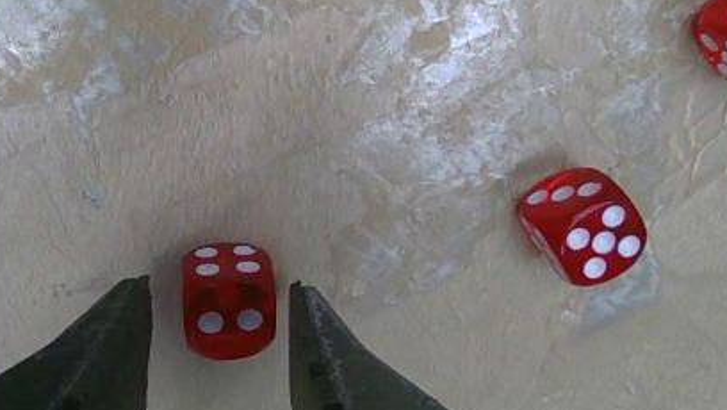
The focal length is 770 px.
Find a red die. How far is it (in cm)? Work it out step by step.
Position in the image: (585, 227)
Endpoints: (549, 177), (620, 272)
Size in pixels = sqrt((620 - 549)^2 + (272 - 177)^2) = 119 px
Actual size: about 2.3 cm
Depth = focal length * actual size / size in pixels = 770 * 2.3 / 119 = 14.9 cm
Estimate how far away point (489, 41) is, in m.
0.148
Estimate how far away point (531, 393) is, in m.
0.176
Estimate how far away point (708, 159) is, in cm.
16.1
